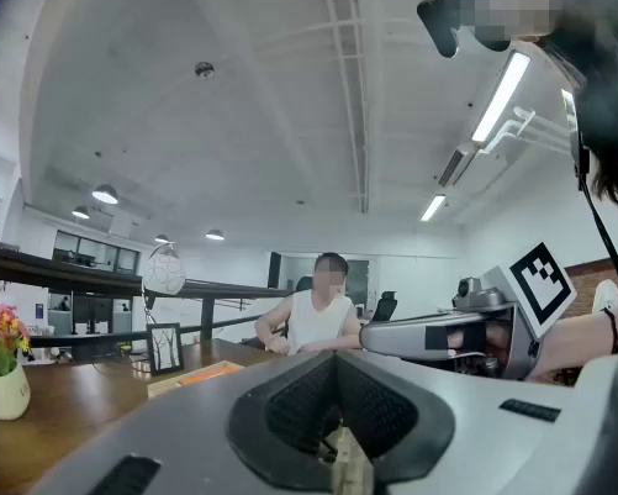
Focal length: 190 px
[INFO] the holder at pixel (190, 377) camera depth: 0.3 m
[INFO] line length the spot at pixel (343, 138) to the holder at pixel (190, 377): 3.4 m
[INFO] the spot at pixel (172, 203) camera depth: 5.2 m
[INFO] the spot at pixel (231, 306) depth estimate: 5.9 m
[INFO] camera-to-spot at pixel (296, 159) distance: 3.4 m
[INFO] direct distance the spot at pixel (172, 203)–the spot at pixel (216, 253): 2.1 m
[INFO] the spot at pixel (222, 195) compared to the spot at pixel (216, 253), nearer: The spot at pixel (222, 195)
